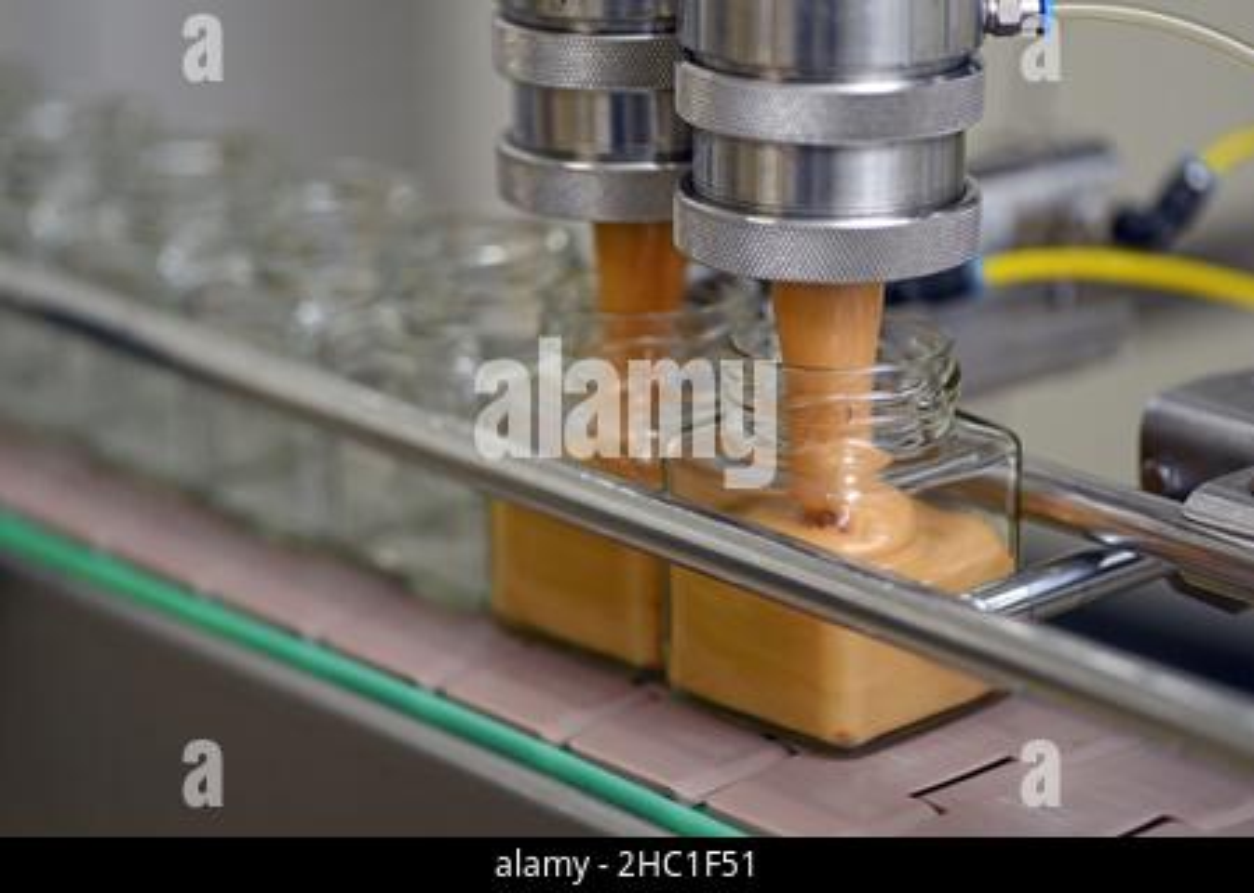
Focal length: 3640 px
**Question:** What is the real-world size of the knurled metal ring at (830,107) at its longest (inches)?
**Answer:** It's about 2.8 in long.

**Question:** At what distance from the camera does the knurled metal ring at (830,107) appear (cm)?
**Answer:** Depth: 83.8 cm.

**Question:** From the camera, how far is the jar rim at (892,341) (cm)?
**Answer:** Around 91.5 cm.

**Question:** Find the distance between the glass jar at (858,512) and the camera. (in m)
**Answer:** The glass jar at (858,512) sits about 0.887 m away.

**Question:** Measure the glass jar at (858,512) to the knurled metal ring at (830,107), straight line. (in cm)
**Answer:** Straight line: 10.7 cm.

